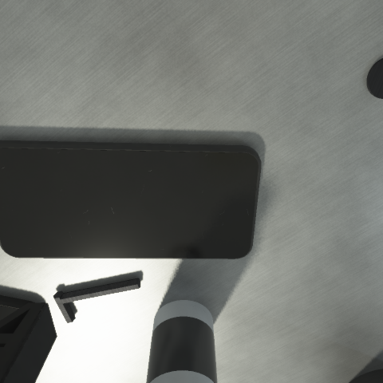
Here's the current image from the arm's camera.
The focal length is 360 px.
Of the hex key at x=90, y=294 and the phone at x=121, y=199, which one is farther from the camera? Looks like the hex key.
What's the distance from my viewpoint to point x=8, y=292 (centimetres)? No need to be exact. 25 cm.
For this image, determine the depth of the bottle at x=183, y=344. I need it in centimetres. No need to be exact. 22 cm.
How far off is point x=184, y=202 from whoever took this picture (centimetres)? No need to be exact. That's 21 cm.
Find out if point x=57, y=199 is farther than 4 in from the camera Yep
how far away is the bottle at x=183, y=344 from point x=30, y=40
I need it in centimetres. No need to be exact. Approximately 18 cm.
